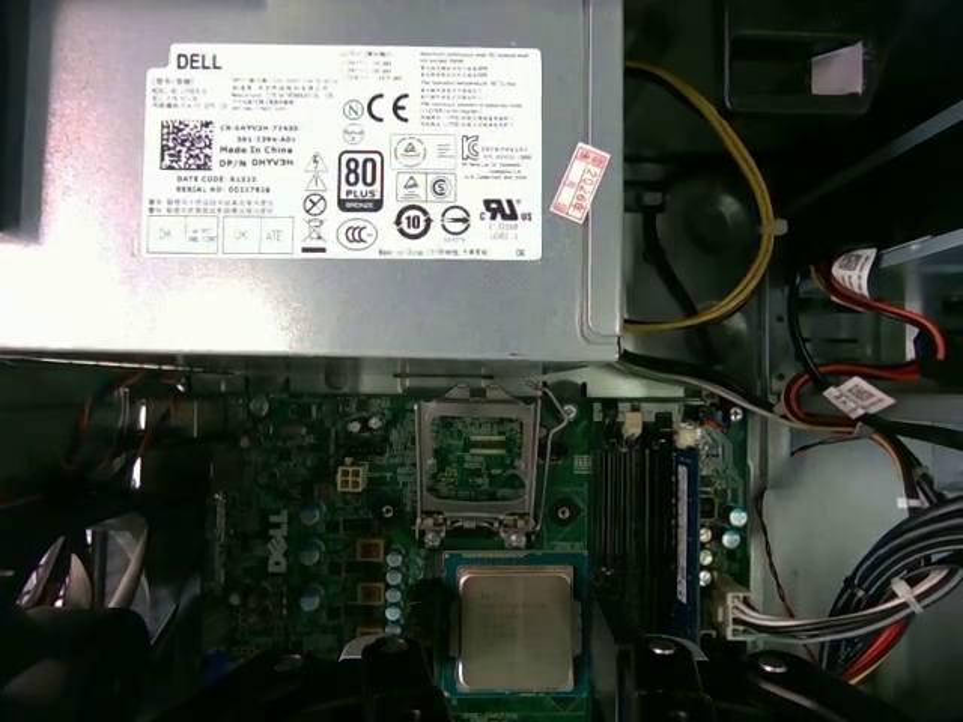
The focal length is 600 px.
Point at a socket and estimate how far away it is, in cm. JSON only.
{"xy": [477, 459], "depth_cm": 25.6}
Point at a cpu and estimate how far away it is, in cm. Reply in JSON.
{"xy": [513, 629], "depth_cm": 15.1}
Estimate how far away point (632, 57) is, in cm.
17.7
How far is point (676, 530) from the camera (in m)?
0.240
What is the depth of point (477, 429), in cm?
25.6
